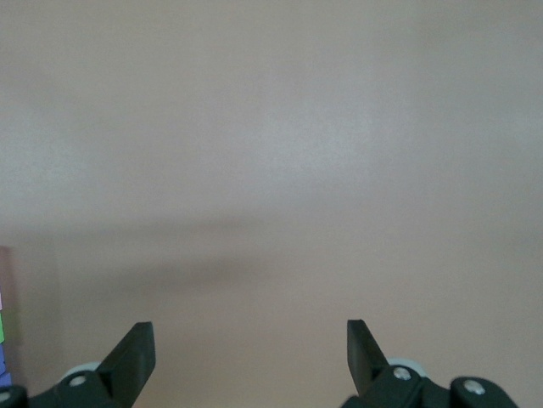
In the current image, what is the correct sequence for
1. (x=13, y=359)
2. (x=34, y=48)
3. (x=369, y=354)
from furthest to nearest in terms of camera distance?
(x=13, y=359) → (x=34, y=48) → (x=369, y=354)

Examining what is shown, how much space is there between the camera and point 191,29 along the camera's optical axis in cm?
57.7

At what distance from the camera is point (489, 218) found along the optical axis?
2.056ft

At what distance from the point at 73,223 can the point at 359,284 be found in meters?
0.550

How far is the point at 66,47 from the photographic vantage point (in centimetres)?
57.2

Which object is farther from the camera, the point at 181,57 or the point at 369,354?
the point at 181,57

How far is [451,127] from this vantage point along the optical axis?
1.992ft

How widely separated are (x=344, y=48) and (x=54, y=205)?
600 mm

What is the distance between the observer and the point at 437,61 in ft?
1.950

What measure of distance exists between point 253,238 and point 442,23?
521 mm

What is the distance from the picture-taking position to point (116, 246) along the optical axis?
2.003ft

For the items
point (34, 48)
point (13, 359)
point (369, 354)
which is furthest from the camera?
point (13, 359)

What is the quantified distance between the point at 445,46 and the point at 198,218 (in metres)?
0.552

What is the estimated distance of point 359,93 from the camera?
59.7 cm

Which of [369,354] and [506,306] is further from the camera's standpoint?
[506,306]

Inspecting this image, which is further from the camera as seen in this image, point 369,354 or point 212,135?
point 212,135

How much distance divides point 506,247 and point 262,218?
47.9 cm

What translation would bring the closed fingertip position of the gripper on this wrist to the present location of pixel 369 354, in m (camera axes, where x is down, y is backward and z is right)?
(-0.006, 0.046, 0.045)

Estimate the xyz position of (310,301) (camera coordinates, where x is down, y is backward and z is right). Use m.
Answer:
(0.185, -0.635, 0.070)

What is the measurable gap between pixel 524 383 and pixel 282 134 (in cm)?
69.9

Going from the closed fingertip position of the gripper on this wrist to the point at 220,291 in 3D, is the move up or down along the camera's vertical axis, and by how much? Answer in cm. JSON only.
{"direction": "down", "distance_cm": 10.5}

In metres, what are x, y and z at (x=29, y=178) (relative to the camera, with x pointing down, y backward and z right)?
(-0.048, -0.592, -0.445)

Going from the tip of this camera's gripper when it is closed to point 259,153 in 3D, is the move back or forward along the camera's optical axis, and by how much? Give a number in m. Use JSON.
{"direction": "forward", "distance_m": 0.440}

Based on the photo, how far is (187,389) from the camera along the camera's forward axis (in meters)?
0.643

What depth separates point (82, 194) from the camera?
1.964 feet

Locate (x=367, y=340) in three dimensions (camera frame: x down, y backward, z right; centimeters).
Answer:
(5.3, -12.7, 3.7)

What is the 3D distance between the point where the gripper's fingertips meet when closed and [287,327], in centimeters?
50.8
